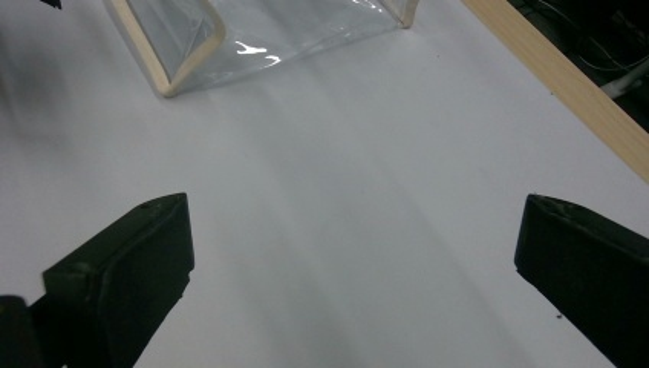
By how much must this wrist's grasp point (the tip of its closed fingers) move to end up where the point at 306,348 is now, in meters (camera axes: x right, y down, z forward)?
(-0.019, 0.090, 0.081)

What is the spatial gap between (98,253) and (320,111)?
227 mm

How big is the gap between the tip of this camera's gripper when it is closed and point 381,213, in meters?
0.13

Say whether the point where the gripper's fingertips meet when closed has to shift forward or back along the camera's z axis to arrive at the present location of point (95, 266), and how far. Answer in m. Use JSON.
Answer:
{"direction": "back", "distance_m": 0.057}

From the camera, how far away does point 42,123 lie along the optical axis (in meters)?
0.23

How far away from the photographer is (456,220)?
24.7 centimetres

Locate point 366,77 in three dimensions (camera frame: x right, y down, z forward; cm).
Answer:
(3.8, -9.4, 29.6)

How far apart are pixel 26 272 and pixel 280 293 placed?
0.476 ft

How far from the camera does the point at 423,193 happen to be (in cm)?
25.2

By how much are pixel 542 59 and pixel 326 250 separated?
1.140ft

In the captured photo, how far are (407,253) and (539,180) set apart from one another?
140 millimetres

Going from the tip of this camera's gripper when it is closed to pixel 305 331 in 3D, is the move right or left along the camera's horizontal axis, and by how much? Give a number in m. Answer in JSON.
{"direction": "left", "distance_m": 0.020}

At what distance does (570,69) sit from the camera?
0.38 metres

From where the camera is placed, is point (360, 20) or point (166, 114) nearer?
point (166, 114)

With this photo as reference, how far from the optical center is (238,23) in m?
0.30

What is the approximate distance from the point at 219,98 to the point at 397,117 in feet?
0.48

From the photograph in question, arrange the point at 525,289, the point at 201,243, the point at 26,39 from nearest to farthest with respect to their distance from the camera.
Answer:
the point at 201,243
the point at 525,289
the point at 26,39

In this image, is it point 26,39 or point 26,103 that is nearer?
point 26,103

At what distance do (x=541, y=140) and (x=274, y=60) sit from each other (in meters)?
0.25

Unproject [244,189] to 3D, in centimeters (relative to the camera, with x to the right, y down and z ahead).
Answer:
(-5.5, 0.4, 23.2)

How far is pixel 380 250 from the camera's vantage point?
22.7 cm

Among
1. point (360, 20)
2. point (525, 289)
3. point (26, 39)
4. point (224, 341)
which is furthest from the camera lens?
point (360, 20)

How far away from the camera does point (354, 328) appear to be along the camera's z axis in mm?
203

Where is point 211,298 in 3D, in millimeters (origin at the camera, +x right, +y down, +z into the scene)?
(-67, 68, 198)

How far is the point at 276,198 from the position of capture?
23.2 cm

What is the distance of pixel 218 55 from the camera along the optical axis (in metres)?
0.28

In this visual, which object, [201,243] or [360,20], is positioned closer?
[201,243]
